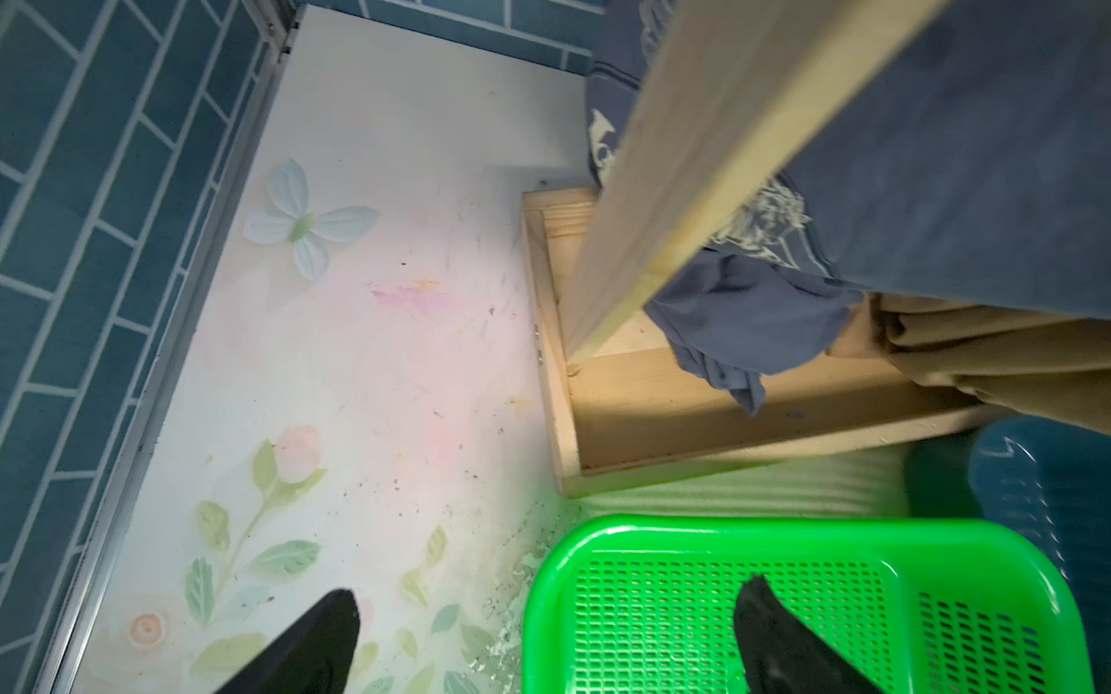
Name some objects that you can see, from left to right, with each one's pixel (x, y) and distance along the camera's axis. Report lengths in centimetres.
green plastic basket: [623, 604]; 32.4 cm
wooden tray: [626, 415]; 35.1 cm
dark blue cloth: [631, 35]; 20.3 cm
dark blue cloth: [728, 320]; 30.2 cm

